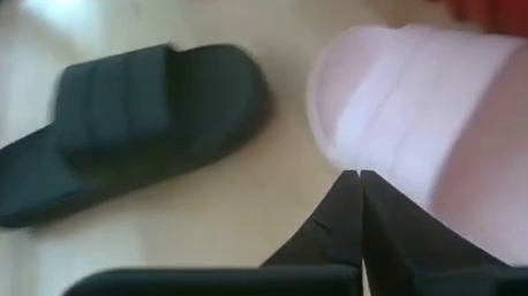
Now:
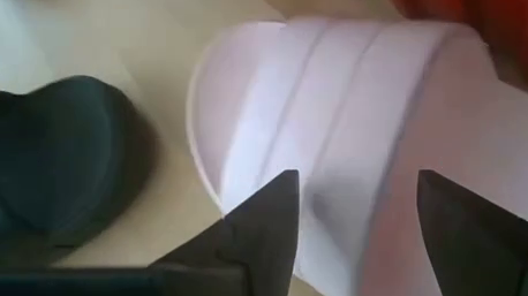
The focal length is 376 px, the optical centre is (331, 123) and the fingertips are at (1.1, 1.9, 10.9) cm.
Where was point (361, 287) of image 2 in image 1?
[437, 198]
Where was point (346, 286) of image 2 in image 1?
[426, 194]
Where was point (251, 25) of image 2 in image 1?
[369, 28]
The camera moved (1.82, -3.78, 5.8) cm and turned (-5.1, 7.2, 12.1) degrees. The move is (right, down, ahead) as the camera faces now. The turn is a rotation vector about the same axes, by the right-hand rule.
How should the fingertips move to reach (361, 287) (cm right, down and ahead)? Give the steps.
Match in image 1: (437, 198)
Lens distortion: small
With the camera's turn undone = (437, 198) rotated by (5.1, -7.2, -12.1) degrees = (396, 144)
Parallax in y = 144 - 287 = -143 px
Pixels from centre = 144 - 123 = 21 px
Depth = (focal length * move down - pixels from centre * move ahead) / parallax = (376 * (-3.78) - 21 * 5.8) / (-143) = (-1421.28 - 121.8) / (-143) = -1543.08 / (-143) = 10.8 cm
Right of the camera = (x - centre x) * depth / focal length = (361 - 331) * 10.8 / 376 = 0.9 cm
Down from the camera = (y - centre y) * depth / focal length = (287 - 123) * 10.8 / 376 = 4.7 cm
From the fingertips = (right, down, depth) - fingertips = (0.9, 4.7, 10.8) - (1.1, 1.9, 10.9) = (-0.2, 2.8, -0.1) cm
Is that point where the fingertips would close? no
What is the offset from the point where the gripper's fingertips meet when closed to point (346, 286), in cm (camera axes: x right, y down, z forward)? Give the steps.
Match in image 1: (426, 194)
Lens distortion: small
With the camera's turn undone = (426, 194) rotated by (5.1, -7.2, -12.1) degrees = (385, 143)
Parallax in y = 143 - 286 = -143 px
Pixels from centre = 143 - 123 = 20 px
Depth = (focal length * move down - pixels from centre * move ahead) / parallax = (376 * (-3.78) - 20 * 5.8) / (-143) = (-1421.28 - 116) / (-143) = -1537.28 / (-143) = 10.8 cm
Right of the camera = (x - centre x) * depth / focal length = (346 - 331) * 10.8 / 376 = 0.4 cm
Down from the camera = (y - centre y) * depth / focal length = (286 - 123) * 10.8 / 376 = 4.7 cm
From the fingertips = (right, down, depth) - fingertips = (0.4, 4.7, 10.8) - (1.1, 1.9, 10.9) = (-0.7, 2.8, -0.1) cm
Is that point where the fingertips would close? no
